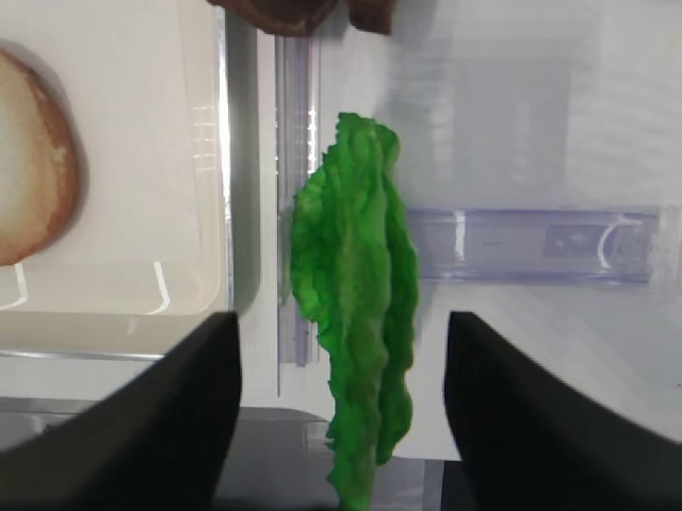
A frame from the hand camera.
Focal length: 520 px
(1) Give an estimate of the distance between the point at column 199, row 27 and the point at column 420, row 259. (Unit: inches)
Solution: ~5.4 in
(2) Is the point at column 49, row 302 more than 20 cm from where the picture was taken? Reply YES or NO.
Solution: YES
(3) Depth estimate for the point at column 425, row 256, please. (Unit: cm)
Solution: About 23.7 cm.
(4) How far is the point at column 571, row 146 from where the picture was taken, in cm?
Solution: It's about 22.4 cm away.
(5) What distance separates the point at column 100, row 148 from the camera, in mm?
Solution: 227 mm or so.
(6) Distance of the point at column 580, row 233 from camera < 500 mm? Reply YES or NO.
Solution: YES
